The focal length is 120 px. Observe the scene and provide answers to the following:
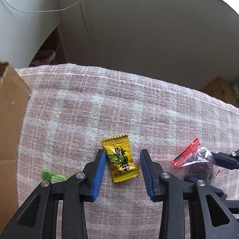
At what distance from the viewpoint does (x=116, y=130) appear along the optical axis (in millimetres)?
134

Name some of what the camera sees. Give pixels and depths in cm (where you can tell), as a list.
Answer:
- yellow candy wrapper (120, 161): 11.6 cm
- pink-and-white checked cloth (145, 101): 15.0 cm
- green sachet (53, 175): 10.7 cm
- open cardboard box (6, 117)

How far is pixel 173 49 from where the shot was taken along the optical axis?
0.476 meters

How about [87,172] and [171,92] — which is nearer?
[87,172]

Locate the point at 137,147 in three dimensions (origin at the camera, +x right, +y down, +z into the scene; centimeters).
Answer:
(2.0, 3.1, 13.1)

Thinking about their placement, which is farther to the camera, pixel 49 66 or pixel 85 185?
pixel 49 66

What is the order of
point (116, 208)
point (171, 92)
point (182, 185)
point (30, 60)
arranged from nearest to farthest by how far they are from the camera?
1. point (182, 185)
2. point (116, 208)
3. point (171, 92)
4. point (30, 60)

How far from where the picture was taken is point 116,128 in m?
0.135

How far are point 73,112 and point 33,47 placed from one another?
37.3cm

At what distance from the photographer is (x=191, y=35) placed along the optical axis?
1.205 ft

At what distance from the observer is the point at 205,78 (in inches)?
24.11

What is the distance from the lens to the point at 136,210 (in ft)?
0.362

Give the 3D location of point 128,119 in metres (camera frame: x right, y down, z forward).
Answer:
(0.010, 0.000, 0.140)

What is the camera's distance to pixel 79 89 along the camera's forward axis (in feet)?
0.467

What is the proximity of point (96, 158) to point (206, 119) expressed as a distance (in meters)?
0.172

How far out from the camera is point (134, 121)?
14.0 centimetres

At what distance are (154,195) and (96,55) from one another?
67.2 cm

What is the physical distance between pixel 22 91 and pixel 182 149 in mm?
218
